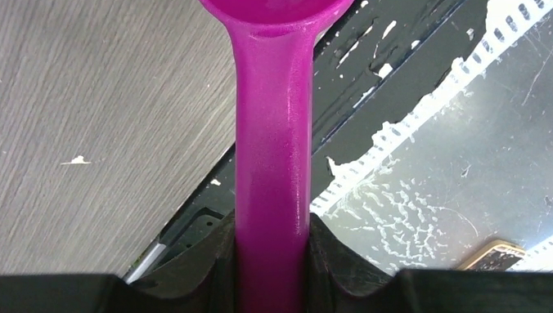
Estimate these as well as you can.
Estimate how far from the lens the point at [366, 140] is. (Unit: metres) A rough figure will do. approximately 0.33 m
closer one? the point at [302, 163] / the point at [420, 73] the point at [302, 163]
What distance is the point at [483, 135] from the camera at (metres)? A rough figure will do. approximately 0.35 m
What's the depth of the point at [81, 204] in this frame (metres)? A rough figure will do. approximately 0.33 m
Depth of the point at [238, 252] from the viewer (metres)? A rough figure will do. approximately 0.10 m
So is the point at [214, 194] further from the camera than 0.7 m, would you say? no
